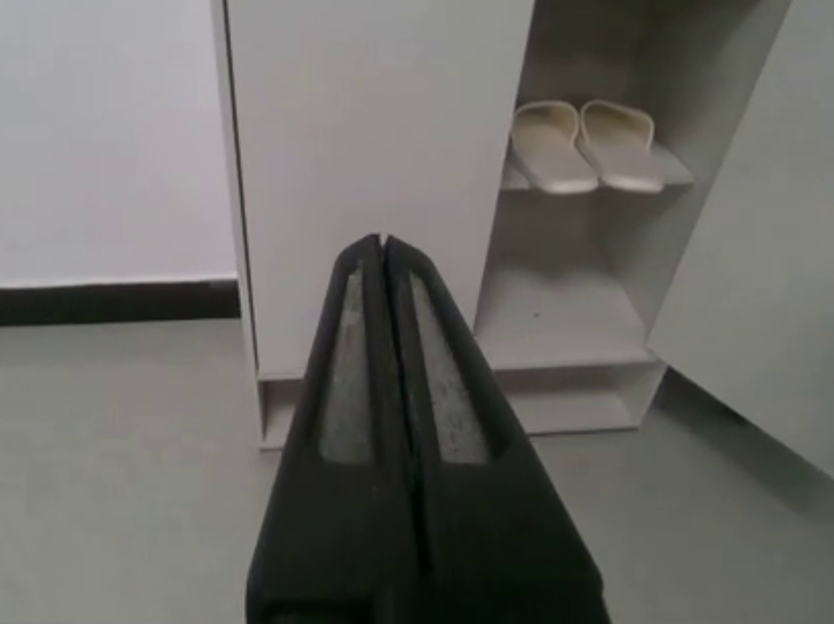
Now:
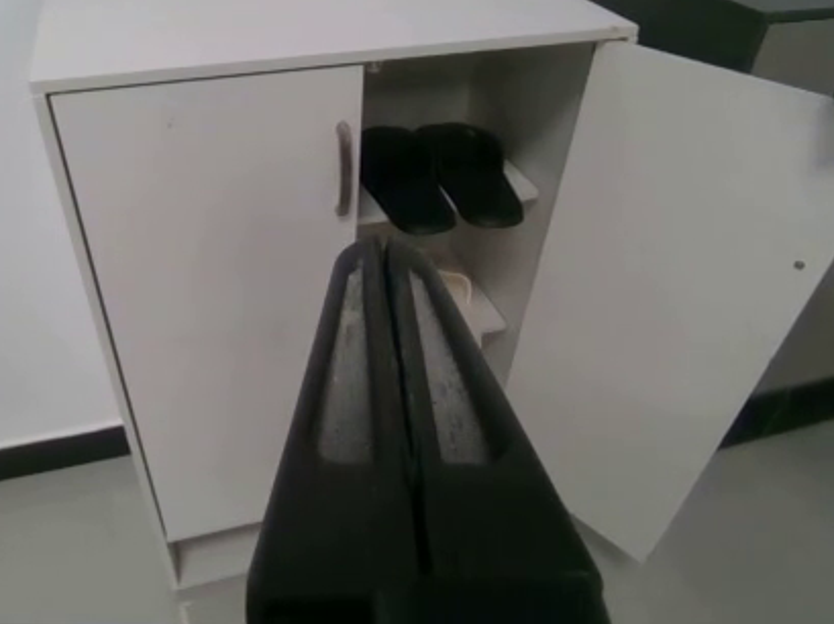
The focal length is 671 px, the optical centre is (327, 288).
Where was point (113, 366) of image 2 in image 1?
[237, 88]
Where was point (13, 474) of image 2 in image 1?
[109, 318]
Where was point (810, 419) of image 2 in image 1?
out of view
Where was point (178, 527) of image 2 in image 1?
[278, 356]
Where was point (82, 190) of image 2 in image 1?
out of view
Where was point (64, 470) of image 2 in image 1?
[161, 323]
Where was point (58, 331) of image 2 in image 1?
[175, 149]
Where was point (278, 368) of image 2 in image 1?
[426, 143]
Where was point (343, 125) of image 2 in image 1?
out of view
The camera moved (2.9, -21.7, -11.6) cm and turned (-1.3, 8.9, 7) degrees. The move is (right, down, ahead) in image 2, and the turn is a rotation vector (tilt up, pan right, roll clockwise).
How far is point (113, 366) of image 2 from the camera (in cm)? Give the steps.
Match in image 1: (237, 88)
Lens distortion: small
Without the rotation = (237, 88) rotated by (1.3, -8.9, -7) degrees = (101, 83)
Shift in y = 83 − 366 = -283 px
Pixels from centre = 83 − 288 = -205 px
Depth = (focal length × move down − pixels from centre × move ahead) ÷ shift = (671 × (-21.7) − (-205) × (-11.6)) ÷ (-283) = (-14560.7 − 2378) ÷ (-283) = -16938.7 ÷ (-283) = 59.9 cm
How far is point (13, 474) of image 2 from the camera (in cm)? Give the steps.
Match in image 1: (109, 318)
Lens distortion: small
Without the rotation = (109, 318) rotated by (1.3, -8.9, -7) degrees = (-8, 339)
Shift in y = 339 − 474 = -135 px
Pixels from centre = 339 − 288 = 51 px
Depth = (focal length × move down − pixels from centre × move ahead) ÷ shift = (671 × (-21.7) − 51 × (-11.6)) ÷ (-135) = (-14560.7 − (-591.6)) ÷ (-135) = -13969.1 ÷ (-135) = 103.5 cm
